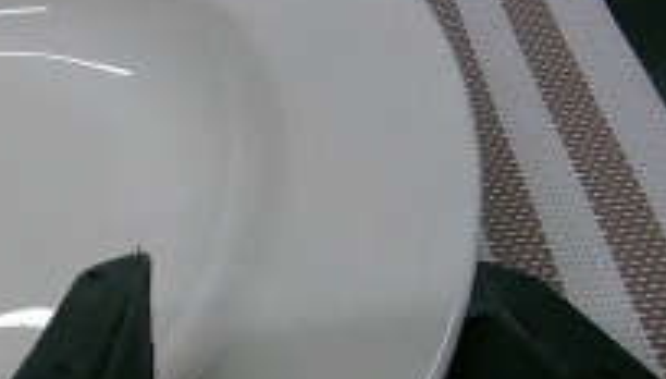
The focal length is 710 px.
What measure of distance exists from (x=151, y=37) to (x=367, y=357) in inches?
4.32

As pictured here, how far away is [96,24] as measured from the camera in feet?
0.562

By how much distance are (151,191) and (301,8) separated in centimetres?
4.7

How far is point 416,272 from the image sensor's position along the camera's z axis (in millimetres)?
86

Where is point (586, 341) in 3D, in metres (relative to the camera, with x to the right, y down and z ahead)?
(0.026, 0.016, 0.076)

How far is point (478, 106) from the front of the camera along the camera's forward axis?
0.569 feet

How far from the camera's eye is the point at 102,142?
158 mm

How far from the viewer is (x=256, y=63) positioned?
13.0 centimetres

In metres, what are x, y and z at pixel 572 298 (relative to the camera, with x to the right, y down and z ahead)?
(0.045, 0.021, 0.139)

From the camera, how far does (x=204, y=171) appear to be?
0.139 m

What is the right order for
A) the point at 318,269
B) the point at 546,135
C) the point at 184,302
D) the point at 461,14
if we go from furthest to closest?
1. the point at 461,14
2. the point at 546,135
3. the point at 184,302
4. the point at 318,269

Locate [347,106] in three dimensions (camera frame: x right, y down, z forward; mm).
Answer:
(2, -12, 109)

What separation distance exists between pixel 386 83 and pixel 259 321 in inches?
1.67

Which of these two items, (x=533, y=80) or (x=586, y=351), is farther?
(x=533, y=80)

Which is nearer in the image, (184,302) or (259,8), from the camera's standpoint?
(184,302)

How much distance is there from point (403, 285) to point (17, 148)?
11.1cm

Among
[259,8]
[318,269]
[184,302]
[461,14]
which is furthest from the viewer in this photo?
[461,14]

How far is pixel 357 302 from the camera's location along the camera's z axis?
86mm

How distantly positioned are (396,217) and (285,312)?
1.9cm

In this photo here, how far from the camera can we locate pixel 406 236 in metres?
0.090

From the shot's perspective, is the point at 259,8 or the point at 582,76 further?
the point at 582,76

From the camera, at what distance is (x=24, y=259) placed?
135 millimetres

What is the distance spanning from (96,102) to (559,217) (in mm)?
106
